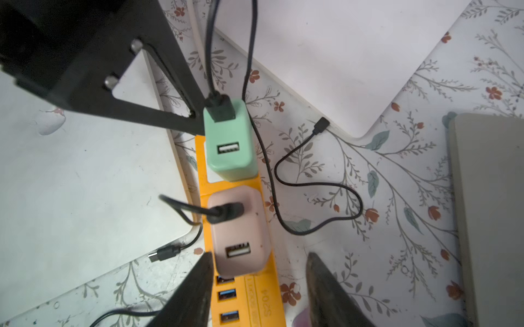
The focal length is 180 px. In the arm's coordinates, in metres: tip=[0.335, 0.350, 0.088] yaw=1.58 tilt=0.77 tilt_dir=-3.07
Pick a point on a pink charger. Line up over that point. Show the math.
Pink charger: pixel (237, 234)
Spot straight below the gripper: (260, 264)
Offset right in the picture ≈ -0.011 m
Offset up in the picture ≈ 0.013 m
Picture right, in the arm's axes = (cos(yaw), sin(yaw)) = (cos(1.58), sin(1.58)) = (-0.009, 1.000)
Picture up, in the arm's axes = (-sin(yaw), cos(yaw)) = (-1.000, -0.009)
Move = offset right · picture right + offset up · picture up = -0.011 · (-0.009, 1.000) + 0.013 · (-1.000, -0.009) = (-0.013, -0.011) m
Target = tip + move = (0.335, 0.350) + (-0.013, -0.011) = (0.322, 0.339) m
Distance to move = √((-0.013)² + (-0.011)²) = 0.017 m
Already lined up (within 0.02 m)? 0.017 < 0.02, so yes
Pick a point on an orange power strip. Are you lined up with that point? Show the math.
Orange power strip: pixel (249, 300)
Spot straight below the gripper: (260, 264)
Offset right in the picture ≈ -0.009 m
Offset up in the picture ≈ -0.029 m
Picture right, in the arm's axes = (cos(yaw), sin(yaw)) = (cos(1.58), sin(1.58)) = (-0.009, 1.000)
Picture up, in the arm's axes = (-sin(yaw), cos(yaw)) = (-1.000, -0.009)
Move = offset right · picture right + offset up · picture up = -0.009 · (-0.009, 1.000) + (-0.029) · (-1.000, -0.009) = (0.029, -0.009) m
Target = tip + move = (0.335, 0.350) + (0.029, -0.009) = (0.364, 0.341) m
Distance to move = √(0.029² + (-0.009)²) = 0.030 m
Lined up (within 0.02 m)? 0.030 ≥ 0.02, so no
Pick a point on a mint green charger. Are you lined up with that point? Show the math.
Mint green charger: pixel (229, 141)
Spot straight below the gripper: (260, 264)
Offset right in the picture ≈ -0.017 m
Offset up in the picture ≈ 0.059 m
Picture right, in the arm's axes = (cos(yaw), sin(yaw)) = (cos(1.58), sin(1.58)) = (-0.009, 1.000)
Picture up, in the arm's axes = (-sin(yaw), cos(yaw)) = (-1.000, -0.009)
Move = offset right · picture right + offset up · picture up = -0.017 · (-0.009, 1.000) + 0.059 · (-1.000, -0.009) = (-0.059, -0.018) m
Target = tip + move = (0.335, 0.350) + (-0.059, -0.018) = (0.276, 0.332) m
Distance to move = √((-0.059)² + (-0.018)²) = 0.062 m
Lined up (within 0.02 m)? 0.062 ≥ 0.02, so no
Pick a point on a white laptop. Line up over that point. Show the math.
White laptop: pixel (339, 56)
Spot straight below the gripper: (260, 264)
Offset right in the picture ≈ 0.076 m
Offset up in the picture ≈ 0.169 m
Picture right, in the arm's axes = (cos(yaw), sin(yaw)) = (cos(1.58), sin(1.58)) = (-0.009, 1.000)
Picture up, in the arm's axes = (-sin(yaw), cos(yaw)) = (-1.000, -0.009)
Move = offset right · picture right + offset up · picture up = 0.076 · (-0.009, 1.000) + 0.169 · (-1.000, -0.009) = (-0.170, 0.074) m
Target = tip + move = (0.335, 0.350) + (-0.170, 0.074) = (0.165, 0.424) m
Distance to move = √((-0.170)² + 0.074²) = 0.185 m
Already lined up (within 0.02 m)? 0.185 ≥ 0.02, so no
